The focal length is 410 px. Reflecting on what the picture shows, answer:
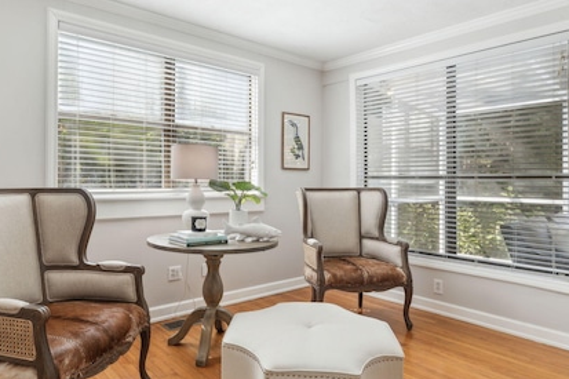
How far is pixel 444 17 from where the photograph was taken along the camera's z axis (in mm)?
3423

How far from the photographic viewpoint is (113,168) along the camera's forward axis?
119 inches

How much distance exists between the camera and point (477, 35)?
353 centimetres

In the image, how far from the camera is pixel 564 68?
3.14 meters

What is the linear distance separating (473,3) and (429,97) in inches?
34.1

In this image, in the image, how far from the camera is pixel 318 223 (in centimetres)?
358

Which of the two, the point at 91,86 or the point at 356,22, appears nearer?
the point at 91,86

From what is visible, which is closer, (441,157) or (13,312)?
(13,312)

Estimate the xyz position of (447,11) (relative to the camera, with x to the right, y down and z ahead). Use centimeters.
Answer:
(123, -136, 331)

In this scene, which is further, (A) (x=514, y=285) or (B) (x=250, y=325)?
(A) (x=514, y=285)

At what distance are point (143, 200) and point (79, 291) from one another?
1133mm

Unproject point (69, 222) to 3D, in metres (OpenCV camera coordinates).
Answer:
(-1.18, 0.18, 2.16)

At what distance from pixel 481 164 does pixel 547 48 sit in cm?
94

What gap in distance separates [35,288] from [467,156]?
331 cm

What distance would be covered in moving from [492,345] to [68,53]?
3638 mm

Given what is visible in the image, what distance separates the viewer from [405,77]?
4029 mm

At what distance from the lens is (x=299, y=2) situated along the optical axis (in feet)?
10.0

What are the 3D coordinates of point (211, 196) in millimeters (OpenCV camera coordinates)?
(-665, 63, 3646)

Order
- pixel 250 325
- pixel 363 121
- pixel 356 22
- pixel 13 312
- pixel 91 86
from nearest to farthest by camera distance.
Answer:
pixel 13 312, pixel 250 325, pixel 91 86, pixel 356 22, pixel 363 121

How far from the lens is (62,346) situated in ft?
5.04

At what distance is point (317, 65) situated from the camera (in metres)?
4.58

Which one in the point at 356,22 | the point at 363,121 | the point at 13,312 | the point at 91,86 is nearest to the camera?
the point at 13,312

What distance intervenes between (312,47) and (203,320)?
2.77 metres
